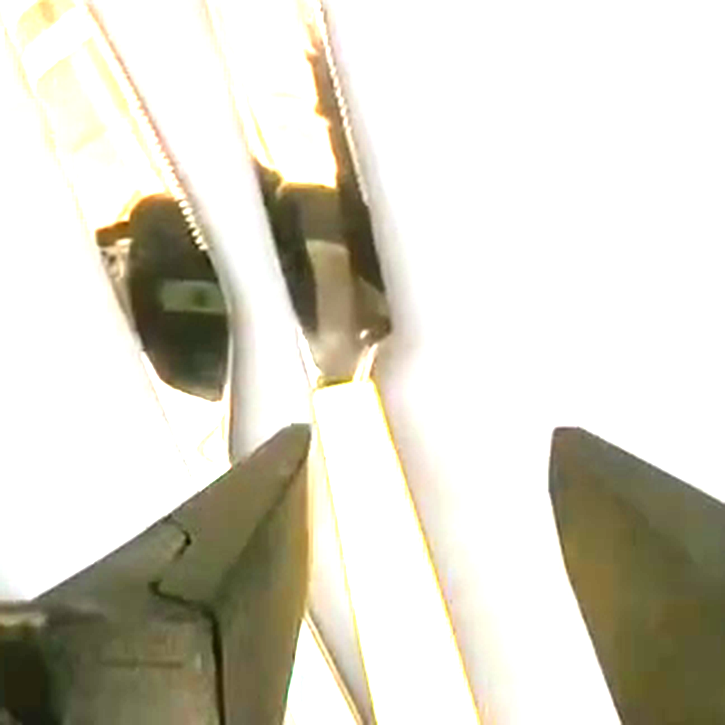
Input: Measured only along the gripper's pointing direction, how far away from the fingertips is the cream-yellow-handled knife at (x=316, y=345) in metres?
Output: For the fingertips to be even with the cream-yellow-handled knife at (x=316, y=345), the arm must advance 0.010 m.
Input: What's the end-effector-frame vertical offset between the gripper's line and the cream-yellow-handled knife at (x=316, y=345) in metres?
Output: The vertical component of the cream-yellow-handled knife at (x=316, y=345)'s offset from the gripper axis, in the wrist image, is 0.014 m up.
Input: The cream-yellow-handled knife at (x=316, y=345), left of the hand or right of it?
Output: The cream-yellow-handled knife at (x=316, y=345) is positioned to the gripper's left.
